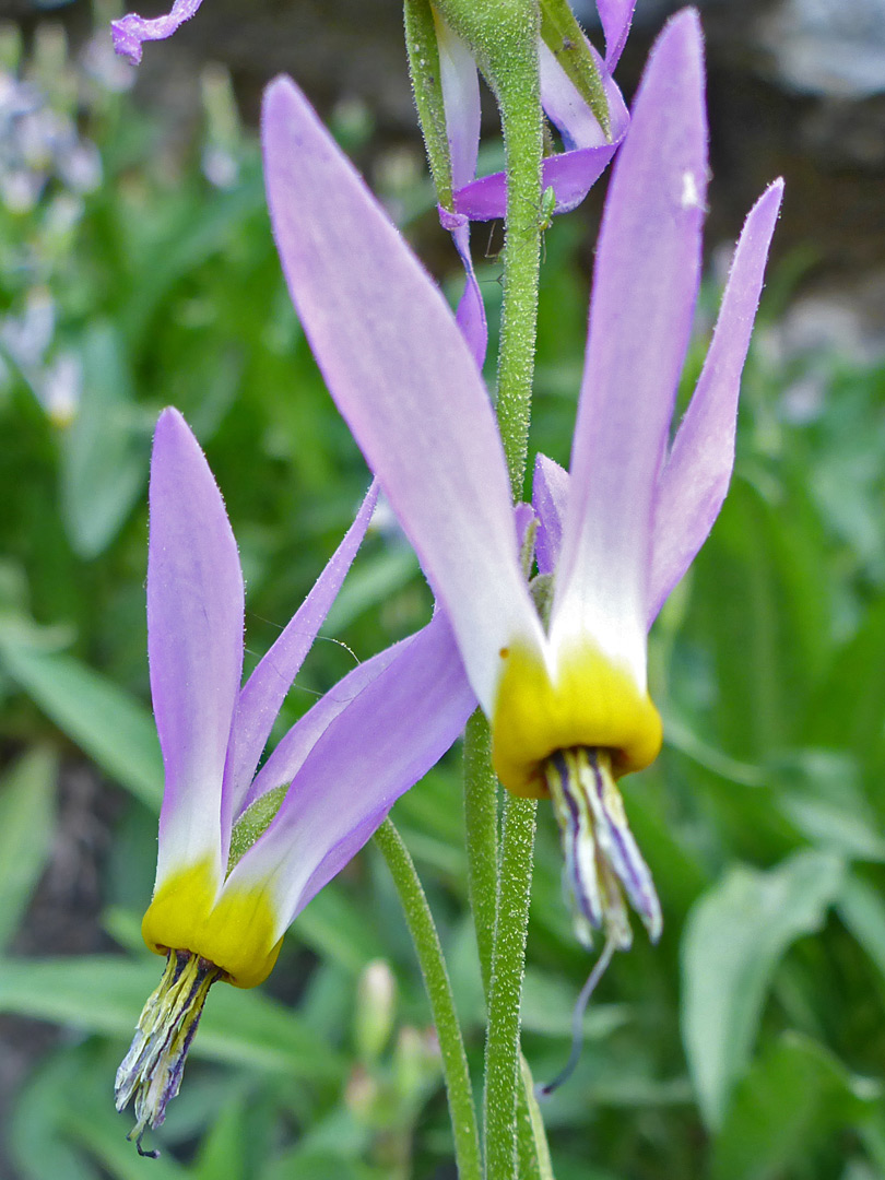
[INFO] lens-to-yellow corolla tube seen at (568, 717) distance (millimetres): 57
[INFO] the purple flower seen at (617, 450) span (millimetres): 29
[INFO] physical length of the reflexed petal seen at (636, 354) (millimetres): 20
